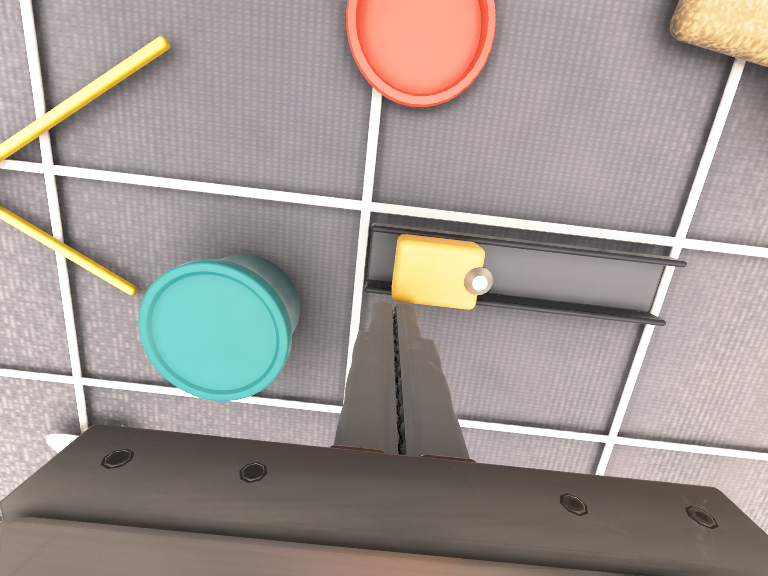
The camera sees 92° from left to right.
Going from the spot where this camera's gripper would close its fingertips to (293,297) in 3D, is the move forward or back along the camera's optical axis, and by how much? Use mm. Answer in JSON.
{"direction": "forward", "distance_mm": 35}

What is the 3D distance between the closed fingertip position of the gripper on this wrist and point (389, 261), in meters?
0.049

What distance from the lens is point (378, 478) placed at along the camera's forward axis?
0.224ft

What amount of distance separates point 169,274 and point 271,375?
77 mm

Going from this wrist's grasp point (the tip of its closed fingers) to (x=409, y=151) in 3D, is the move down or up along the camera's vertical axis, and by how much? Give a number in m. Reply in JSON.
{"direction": "up", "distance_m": 0.104}

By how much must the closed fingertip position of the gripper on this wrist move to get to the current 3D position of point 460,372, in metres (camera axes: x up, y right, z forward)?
(-0.042, 0.052, 0.063)

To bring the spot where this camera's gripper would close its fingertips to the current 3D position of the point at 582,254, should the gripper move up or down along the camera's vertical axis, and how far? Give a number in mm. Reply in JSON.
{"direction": "up", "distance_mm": 40}

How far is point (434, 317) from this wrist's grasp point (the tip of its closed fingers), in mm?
60

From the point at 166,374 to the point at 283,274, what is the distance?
0.089 metres

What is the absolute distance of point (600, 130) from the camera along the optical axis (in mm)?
222

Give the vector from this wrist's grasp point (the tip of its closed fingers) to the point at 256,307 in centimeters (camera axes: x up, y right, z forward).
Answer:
(0.9, -7.4, -0.5)

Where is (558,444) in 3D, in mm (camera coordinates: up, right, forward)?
(-121, 135, 286)

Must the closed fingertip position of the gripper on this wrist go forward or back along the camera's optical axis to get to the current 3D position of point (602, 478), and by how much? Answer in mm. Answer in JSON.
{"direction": "back", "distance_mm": 132}

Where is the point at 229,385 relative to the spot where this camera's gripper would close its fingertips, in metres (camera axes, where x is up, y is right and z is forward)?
(-0.037, -0.095, 0.009)

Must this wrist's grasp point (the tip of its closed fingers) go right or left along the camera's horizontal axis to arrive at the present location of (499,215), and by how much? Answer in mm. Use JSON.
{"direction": "right", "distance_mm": 70}

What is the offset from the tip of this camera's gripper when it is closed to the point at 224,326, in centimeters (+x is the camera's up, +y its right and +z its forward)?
(-0.2, -9.3, -0.1)

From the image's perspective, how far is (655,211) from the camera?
23.5 cm

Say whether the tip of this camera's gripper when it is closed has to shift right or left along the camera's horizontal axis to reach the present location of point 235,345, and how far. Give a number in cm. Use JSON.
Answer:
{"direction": "left", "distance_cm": 8.8}

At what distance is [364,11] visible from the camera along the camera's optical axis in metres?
0.199

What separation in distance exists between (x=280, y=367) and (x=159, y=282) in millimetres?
79
